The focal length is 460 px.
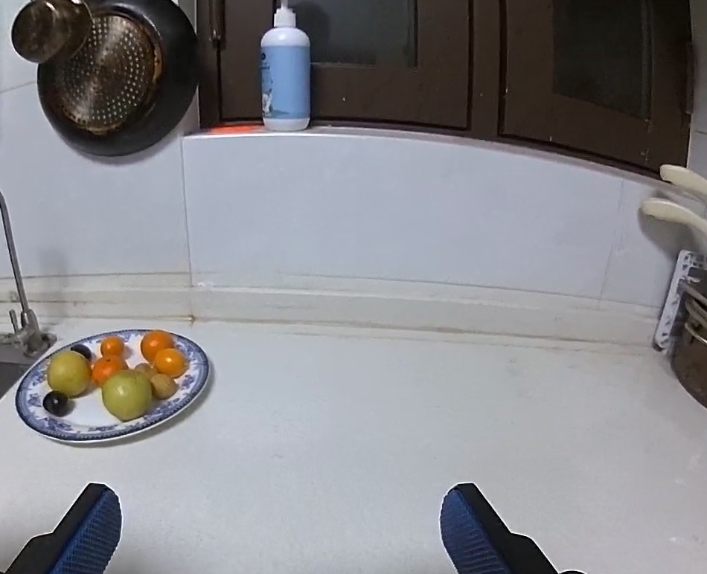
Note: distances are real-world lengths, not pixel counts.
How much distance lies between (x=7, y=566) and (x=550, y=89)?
2.608 ft

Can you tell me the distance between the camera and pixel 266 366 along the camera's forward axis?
499 mm

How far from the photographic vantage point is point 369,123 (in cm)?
58.7

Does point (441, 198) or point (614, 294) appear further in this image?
point (614, 294)

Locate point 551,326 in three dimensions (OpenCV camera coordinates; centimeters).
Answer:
(28.3, 4.6, 61.0)

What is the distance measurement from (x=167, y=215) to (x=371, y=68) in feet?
1.090

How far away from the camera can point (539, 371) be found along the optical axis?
0.532 meters

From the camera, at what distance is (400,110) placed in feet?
1.912

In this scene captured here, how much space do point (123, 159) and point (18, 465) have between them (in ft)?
1.289

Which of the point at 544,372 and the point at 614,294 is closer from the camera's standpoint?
the point at 544,372

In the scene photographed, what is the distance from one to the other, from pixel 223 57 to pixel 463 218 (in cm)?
37.5

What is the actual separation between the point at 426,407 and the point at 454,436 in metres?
0.049

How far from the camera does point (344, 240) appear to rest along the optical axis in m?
0.578

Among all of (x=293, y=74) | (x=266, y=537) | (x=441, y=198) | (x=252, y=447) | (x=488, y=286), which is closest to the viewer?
(x=266, y=537)

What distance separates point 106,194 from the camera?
0.538 meters

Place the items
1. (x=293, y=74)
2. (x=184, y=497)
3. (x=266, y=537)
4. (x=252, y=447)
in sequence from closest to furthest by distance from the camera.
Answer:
(x=266, y=537)
(x=184, y=497)
(x=252, y=447)
(x=293, y=74)

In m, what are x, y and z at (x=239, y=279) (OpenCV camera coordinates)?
(-0.150, -0.011, 0.593)

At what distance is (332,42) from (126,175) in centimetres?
32.2

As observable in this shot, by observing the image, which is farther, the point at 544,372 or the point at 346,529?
the point at 544,372

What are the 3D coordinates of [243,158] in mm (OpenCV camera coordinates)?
(-128, -159, 534)

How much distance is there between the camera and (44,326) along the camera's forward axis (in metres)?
0.554

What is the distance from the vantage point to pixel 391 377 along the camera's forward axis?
1.632ft

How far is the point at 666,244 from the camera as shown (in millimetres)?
581
